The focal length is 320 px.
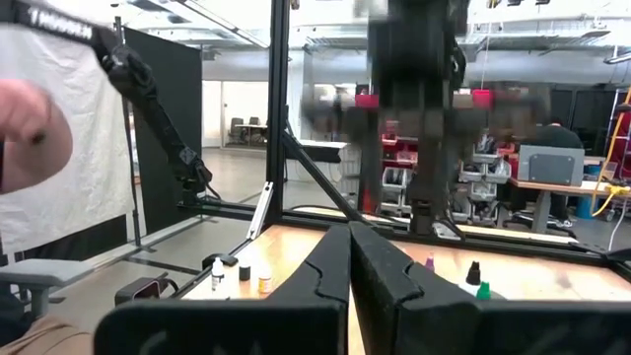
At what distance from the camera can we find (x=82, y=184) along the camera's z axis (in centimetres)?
202.6

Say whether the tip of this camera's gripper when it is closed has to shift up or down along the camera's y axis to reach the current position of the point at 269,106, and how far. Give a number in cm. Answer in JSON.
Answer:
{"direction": "up", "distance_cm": 19.2}

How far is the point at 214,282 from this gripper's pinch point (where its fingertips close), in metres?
0.437

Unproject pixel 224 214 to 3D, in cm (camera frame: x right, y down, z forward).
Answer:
(-24.5, 9.1, 85.0)

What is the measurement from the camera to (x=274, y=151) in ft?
2.540

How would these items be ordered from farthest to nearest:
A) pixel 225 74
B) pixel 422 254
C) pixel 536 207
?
1. pixel 225 74
2. pixel 536 207
3. pixel 422 254

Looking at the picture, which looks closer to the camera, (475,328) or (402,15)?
(475,328)

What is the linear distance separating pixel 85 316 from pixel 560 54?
5.271m

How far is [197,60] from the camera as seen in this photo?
3.018 metres

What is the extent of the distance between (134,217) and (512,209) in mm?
2847

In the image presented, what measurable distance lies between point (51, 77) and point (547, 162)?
3.005 meters

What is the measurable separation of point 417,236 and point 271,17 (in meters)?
0.600

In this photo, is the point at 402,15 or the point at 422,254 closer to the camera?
the point at 402,15

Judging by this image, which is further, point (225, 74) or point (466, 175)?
point (225, 74)

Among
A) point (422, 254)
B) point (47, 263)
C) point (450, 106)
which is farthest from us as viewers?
point (47, 263)

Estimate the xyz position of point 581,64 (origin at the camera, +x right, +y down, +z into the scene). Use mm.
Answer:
(3202, -1397, 3868)

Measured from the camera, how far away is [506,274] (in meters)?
0.590

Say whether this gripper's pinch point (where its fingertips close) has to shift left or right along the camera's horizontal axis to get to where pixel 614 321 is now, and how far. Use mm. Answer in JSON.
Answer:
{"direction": "right", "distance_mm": 23}

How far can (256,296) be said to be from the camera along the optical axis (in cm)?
48.2

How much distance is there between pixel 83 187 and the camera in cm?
203.4

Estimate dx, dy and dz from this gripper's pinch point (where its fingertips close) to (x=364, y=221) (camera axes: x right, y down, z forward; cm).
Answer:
(10.2, 8.0, 65.3)

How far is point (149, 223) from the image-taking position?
2597 millimetres

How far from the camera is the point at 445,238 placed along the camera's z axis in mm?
714

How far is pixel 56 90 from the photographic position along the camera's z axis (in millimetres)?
1837

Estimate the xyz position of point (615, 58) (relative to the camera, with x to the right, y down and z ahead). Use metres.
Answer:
(3.532, -1.433, 3.786)

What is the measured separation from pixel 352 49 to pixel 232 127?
2.067 m
